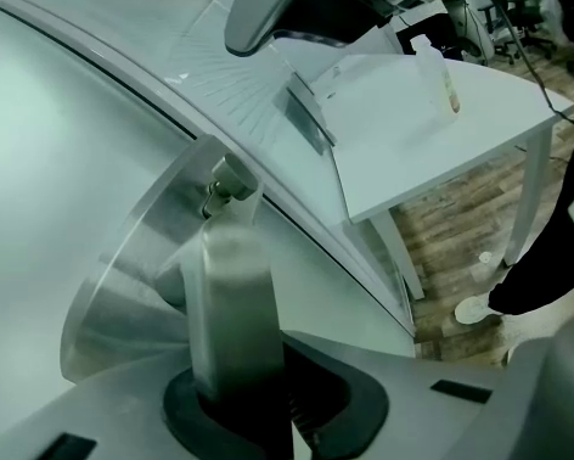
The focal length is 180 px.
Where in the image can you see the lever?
(228,297)

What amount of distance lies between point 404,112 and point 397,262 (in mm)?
479

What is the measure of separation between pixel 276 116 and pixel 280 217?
0.352 metres

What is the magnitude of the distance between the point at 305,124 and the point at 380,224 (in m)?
0.428

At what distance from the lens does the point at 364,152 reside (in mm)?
504

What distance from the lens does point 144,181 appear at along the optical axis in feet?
0.386

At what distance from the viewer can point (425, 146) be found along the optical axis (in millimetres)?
371

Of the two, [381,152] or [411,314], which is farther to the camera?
[411,314]

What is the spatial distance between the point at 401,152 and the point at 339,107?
57.3cm

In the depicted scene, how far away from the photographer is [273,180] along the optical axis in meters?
0.209

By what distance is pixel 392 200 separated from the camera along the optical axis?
36.9cm

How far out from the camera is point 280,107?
20.27 inches

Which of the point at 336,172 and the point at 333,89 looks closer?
the point at 336,172

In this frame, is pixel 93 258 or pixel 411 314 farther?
pixel 411 314

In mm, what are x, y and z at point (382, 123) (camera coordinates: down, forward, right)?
(-339, 523, 309)

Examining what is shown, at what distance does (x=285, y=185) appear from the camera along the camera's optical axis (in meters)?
0.222

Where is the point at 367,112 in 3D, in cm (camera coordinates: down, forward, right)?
(-44.2, 61.9, 31.2)

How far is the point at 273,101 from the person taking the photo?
1.619 feet
